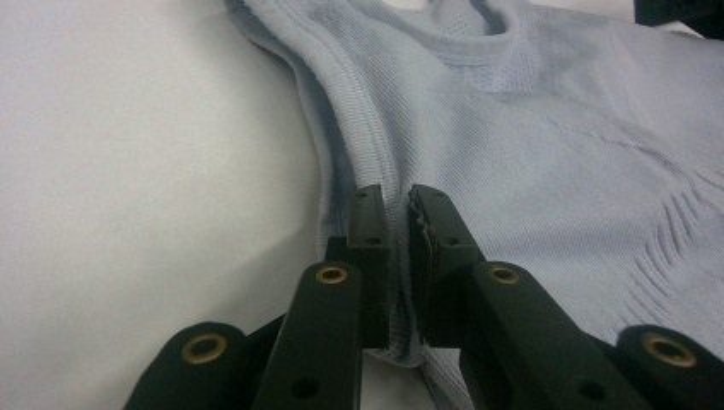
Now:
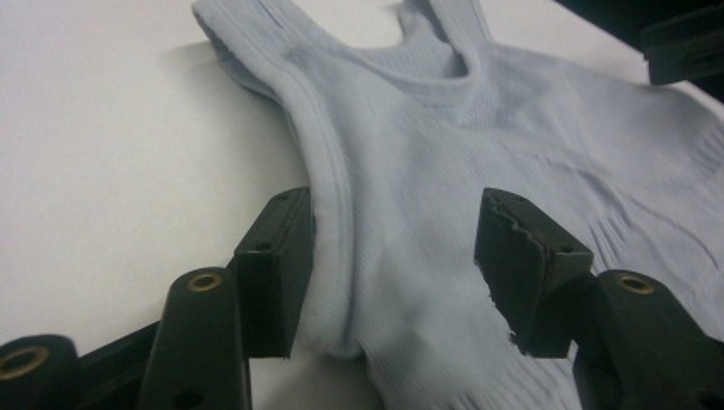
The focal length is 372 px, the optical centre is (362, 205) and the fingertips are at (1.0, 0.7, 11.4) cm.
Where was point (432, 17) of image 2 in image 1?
out of view
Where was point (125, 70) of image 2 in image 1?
[132, 22]
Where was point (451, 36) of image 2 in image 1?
out of view
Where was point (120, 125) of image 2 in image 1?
[133, 83]
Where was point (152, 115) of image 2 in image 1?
[165, 73]
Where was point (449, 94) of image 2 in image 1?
[486, 53]
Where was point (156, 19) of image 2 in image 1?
out of view
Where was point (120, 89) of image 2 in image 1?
[129, 43]
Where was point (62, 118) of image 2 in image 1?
[72, 72]
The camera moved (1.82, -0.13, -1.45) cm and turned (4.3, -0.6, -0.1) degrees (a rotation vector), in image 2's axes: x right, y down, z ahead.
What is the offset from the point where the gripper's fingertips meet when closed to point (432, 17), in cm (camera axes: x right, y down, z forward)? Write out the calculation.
Match in image 1: out of view, so can't triangulate
Depth ≈ 28.2 cm
Right of the camera ≈ 5.4 cm
Down from the camera ≈ -14.4 cm
From the fingertips = (right, down, depth) - fingertips = (5.4, -14.4, 28.2) - (1.0, 0.7, 11.4) = (4.4, -15.1, 16.8) cm
Between the fingers? no
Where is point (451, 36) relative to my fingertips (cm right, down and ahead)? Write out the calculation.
Match in image 1: out of view, so can't triangulate
Depth ≈ 26.6 cm
Right of the camera = (x - centre x) × depth / focal length = (451 - 362) × 26.6 / 372 = 6.4 cm
Down from the camera = (y - centre y) × depth / focal length = (36 - 205) × 26.6 / 372 = -12.1 cm
From the fingertips = (right, down, depth) - fingertips = (6.4, -12.1, 26.6) - (1.0, 0.7, 11.4) = (5.4, -12.8, 15.2) cm
Between the fingers? no
